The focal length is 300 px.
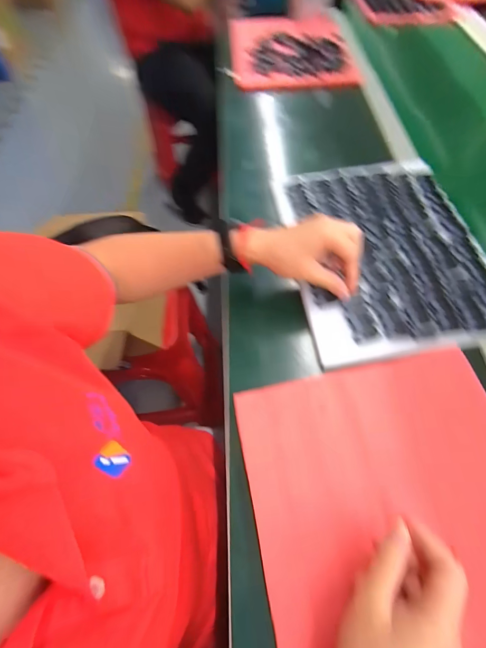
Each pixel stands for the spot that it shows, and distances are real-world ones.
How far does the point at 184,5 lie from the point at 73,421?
1364 mm

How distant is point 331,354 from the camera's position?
0.331 meters

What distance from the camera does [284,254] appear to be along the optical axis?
336 millimetres

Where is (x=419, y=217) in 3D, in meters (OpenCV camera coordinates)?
(0.257, -0.146, 0.432)

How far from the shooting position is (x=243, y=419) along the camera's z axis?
0.979 feet

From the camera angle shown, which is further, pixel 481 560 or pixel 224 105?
pixel 224 105

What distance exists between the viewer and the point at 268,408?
0.302 meters

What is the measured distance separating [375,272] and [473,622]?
14.11 inches

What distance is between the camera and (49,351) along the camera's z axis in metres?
0.233

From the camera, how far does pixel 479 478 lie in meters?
0.251

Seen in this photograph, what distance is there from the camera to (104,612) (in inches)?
6.66

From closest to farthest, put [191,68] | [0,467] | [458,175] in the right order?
[0,467] → [458,175] → [191,68]

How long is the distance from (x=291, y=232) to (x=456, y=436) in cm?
27.3

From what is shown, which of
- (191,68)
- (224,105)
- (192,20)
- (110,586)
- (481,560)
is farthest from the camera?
(191,68)

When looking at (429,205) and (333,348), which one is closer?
(333,348)

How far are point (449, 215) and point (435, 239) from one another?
6.1 centimetres

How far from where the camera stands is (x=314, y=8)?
0.917 metres

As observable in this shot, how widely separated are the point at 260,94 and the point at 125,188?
5.458 ft

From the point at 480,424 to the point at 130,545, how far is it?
0.333 meters

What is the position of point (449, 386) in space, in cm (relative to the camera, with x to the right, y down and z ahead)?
(22.6, 7.0, 29.6)

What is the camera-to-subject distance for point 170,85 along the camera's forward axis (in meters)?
1.357

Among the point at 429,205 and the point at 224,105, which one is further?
the point at 224,105

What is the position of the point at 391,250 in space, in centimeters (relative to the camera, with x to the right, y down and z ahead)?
(20.5, -9.3, 40.6)
